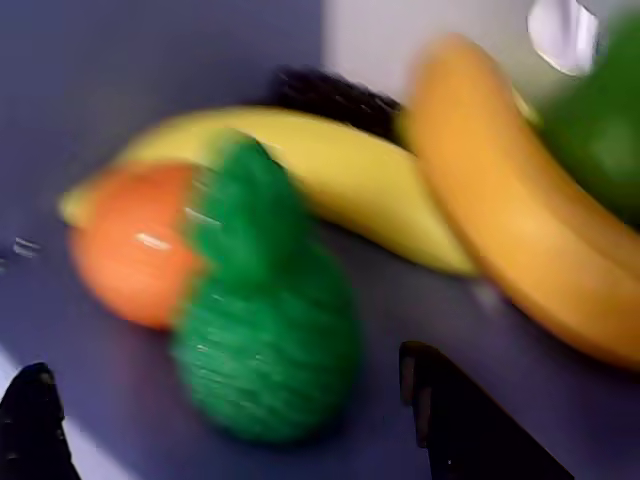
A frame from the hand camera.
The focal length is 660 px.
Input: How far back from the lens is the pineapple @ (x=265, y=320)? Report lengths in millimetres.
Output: Around 167 mm
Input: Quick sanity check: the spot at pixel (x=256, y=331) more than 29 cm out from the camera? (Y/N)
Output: N
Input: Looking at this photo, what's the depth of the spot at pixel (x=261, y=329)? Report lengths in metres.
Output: Around 0.166 m
